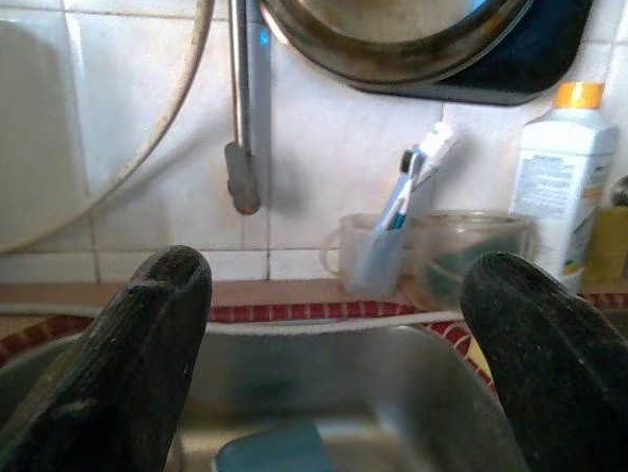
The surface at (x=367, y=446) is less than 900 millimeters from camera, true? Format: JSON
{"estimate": true}

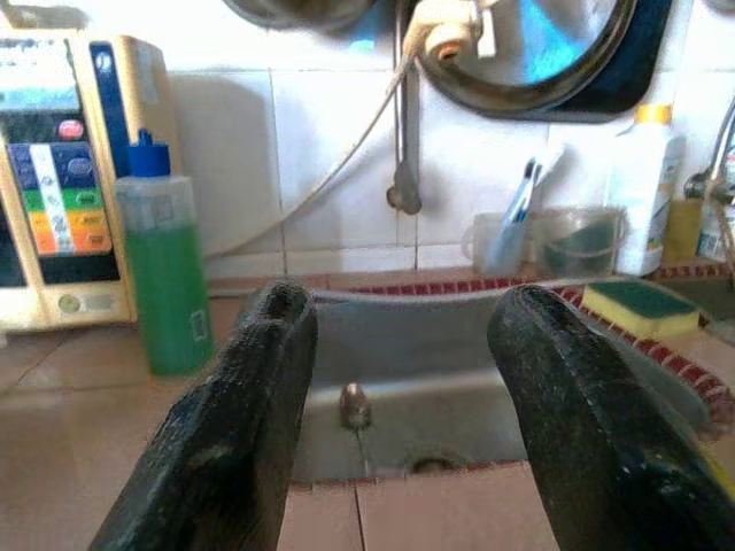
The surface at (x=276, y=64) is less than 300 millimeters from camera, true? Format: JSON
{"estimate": false}

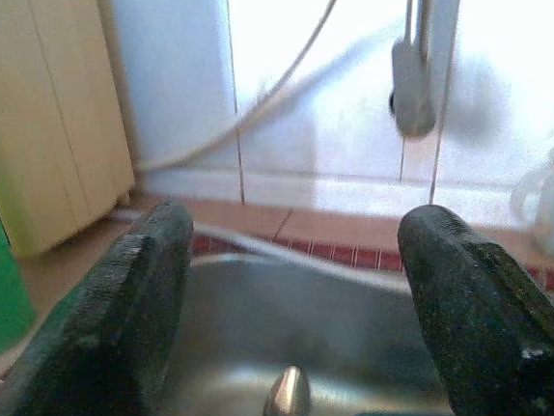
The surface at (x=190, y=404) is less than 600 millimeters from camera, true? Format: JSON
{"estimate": true}

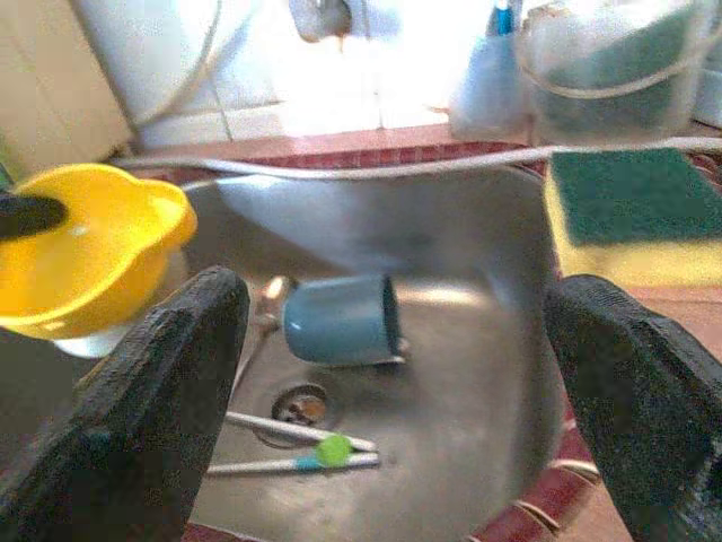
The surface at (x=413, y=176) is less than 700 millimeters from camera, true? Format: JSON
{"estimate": true}

